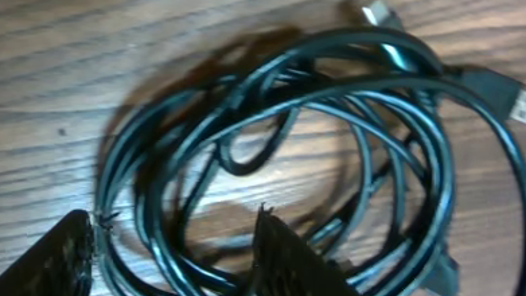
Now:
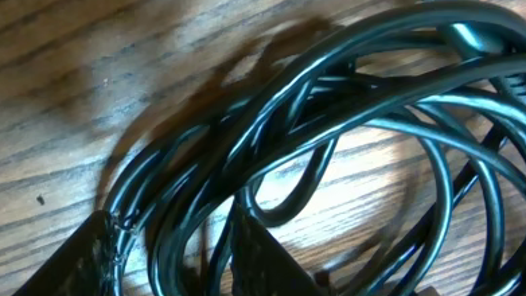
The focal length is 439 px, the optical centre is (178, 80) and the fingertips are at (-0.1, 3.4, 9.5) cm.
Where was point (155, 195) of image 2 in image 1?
[153, 142]
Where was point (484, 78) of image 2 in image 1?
[399, 83]
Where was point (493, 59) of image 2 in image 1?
[406, 71]
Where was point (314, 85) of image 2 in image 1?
[284, 70]
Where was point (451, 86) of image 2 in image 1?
[376, 85]
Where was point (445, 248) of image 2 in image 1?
[363, 233]
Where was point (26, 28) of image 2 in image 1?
out of view
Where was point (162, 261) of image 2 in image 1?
[147, 200]
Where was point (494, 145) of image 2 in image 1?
[406, 144]
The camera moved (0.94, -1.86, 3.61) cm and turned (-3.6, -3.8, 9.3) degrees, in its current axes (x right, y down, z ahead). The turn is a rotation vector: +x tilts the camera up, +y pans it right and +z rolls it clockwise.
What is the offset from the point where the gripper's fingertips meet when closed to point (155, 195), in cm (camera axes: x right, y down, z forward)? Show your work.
Same point in image 1: (153, 142)
Lens distortion: small
Without the rotation = (153, 142) rotated by (3.6, 3.8, -9.3) degrees = (190, 115)
Disparity in y = 115 - 195 = -80 px
Pixels from centre = 115 - 80 = 35 px
Depth = (focal length * move down - pixels from centre * move ahead) / disparity = (439 * (-1.86) - 35 * 3.61) / (-80) = (-816.54 - 126.35) / (-80) = -942.89 / (-80) = 11.8 cm
Right of the camera = (x - centre x) * depth / focal length = (155 - 178) * 11.8 / 439 = -0.6 cm
Down from the camera = (y - centre y) * depth / focal length = (195 - 80) * 11.8 / 439 = 3.1 cm
Offset = (right, down, depth) - fingertips = (-0.6, 3.1, 11.8) - (-0.1, 3.4, 9.5) = (-0.5, -0.3, 2.3) cm
Would the fingertips close on that exact spot? no
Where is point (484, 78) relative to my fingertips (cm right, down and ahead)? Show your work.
Same point in image 1: (399, 83)
Lens distortion: small
Without the rotation = (399, 83) rotated by (3.6, 3.8, -9.3) degrees = (433, 15)
Disparity in y = 15 - 78 = -63 px
Pixels from centre = 15 - 80 = -65 px
Depth = (focal length * move down - pixels from centre * move ahead) / disparity = (439 * (-1.86) - (-65) * 3.61) / (-63) = (-816.54 - (-234.65)) / (-63) = -581.89 / (-63) = 9.2 cm
Right of the camera = (x - centre x) * depth / focal length = (484 - 178) * 9.2 / 439 = 6.4 cm
Down from the camera = (y - centre y) * depth / focal length = (78 - 80) * 9.2 / 439 = 0.0 cm
Offset = (right, down, depth) - fingertips = (6.4, 0.0, 9.2) - (-0.1, 3.4, 9.5) = (6.5, -3.4, -0.3) cm
Would the fingertips close on that exact spot? no
